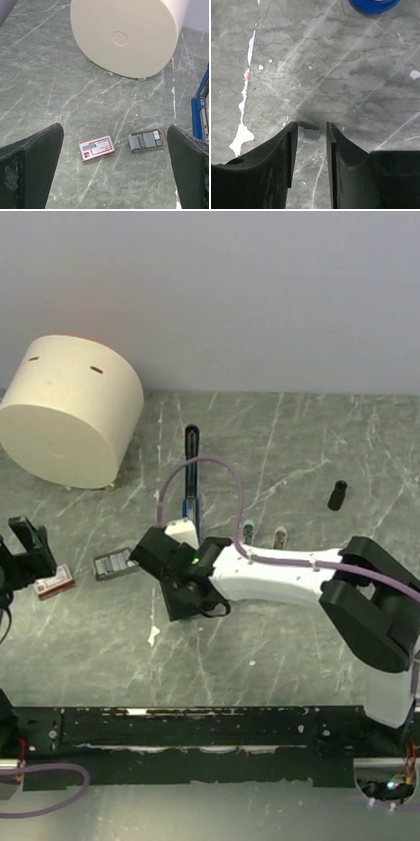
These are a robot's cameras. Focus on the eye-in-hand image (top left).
<question>left shift needed to align gripper with the red-and-white staple box at (96, 148)?</question>
<answer>Yes</answer>
<question>Where does the big cream cylinder at (125, 35) sit laterally compared with the fingertips?</question>
<answer>Right: 10 mm</answer>
<question>Measured only along the gripper's pointing direction, how far away from the fingertips is the big cream cylinder at (125, 35)?</question>
<answer>About 269 mm</answer>
